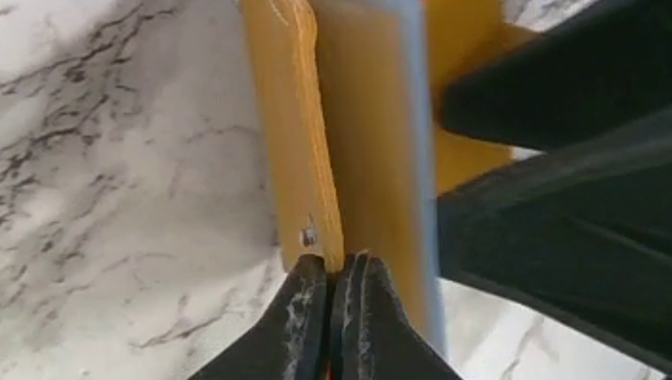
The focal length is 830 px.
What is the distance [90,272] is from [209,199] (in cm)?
3.8

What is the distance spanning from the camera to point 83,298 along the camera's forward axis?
0.227 metres

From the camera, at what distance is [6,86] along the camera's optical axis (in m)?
0.205

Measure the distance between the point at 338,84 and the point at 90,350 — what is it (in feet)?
0.388

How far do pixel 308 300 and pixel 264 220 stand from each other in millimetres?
136

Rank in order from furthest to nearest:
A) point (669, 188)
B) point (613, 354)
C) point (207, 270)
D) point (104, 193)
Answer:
point (613, 354)
point (207, 270)
point (104, 193)
point (669, 188)

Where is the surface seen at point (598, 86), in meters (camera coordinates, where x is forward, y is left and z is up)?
(0.211, -0.068, 0.027)

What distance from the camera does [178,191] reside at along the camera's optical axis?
0.772 ft

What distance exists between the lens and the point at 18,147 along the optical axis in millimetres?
210

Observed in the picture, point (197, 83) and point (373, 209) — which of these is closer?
point (373, 209)

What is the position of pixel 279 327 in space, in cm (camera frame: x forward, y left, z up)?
(10.6, 0.7, -1.7)

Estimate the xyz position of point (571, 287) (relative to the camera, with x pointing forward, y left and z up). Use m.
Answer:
(0.172, -0.050, -0.020)

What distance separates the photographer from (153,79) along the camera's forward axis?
22.5 cm

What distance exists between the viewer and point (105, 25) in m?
0.214

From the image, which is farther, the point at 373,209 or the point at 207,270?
the point at 207,270

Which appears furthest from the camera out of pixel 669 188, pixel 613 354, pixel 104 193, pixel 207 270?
pixel 613 354

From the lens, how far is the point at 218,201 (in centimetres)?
24.3

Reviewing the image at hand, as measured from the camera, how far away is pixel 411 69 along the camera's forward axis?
14.4 centimetres

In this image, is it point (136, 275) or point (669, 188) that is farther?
point (136, 275)

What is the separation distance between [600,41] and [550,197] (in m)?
0.063

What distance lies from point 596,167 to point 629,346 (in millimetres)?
41

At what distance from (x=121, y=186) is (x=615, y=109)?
13.3 centimetres

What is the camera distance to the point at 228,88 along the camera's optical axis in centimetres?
23.7
